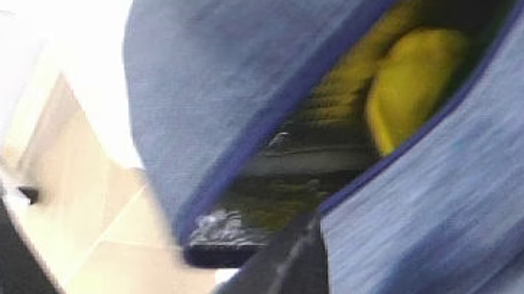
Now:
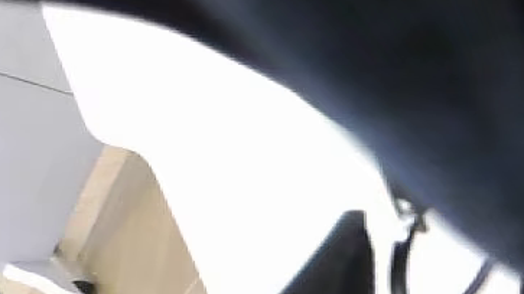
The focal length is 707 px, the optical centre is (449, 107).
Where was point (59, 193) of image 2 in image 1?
[1, 101]
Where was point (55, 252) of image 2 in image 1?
out of view
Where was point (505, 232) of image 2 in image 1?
moved
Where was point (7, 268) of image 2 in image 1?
out of view
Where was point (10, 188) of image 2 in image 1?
out of view
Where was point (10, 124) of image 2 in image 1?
out of view
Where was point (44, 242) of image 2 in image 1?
out of view
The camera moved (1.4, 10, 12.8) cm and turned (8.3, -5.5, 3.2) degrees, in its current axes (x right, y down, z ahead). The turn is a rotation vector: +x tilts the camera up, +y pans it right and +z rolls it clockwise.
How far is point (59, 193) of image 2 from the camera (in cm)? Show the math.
In image 1: (1, 101)
Lens distortion: too large to triangulate
Depth ≈ 181.0 cm
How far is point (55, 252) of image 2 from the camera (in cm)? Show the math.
In image 1: out of view, so can't triangulate
Depth ≈ 190.7 cm
